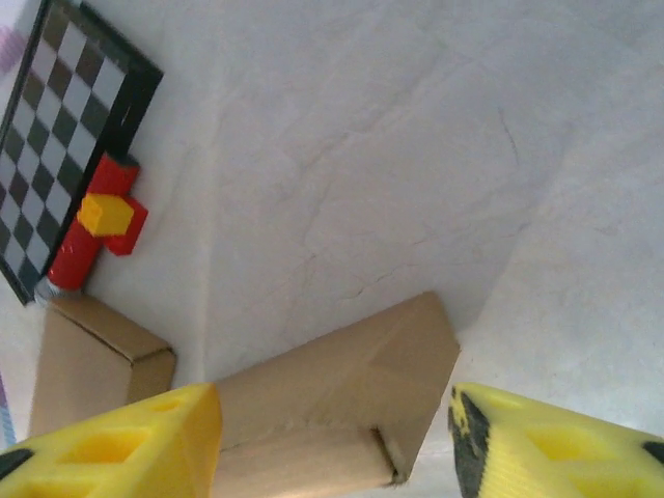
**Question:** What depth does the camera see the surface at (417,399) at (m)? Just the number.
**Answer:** 0.203

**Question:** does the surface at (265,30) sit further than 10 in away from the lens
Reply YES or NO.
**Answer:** YES

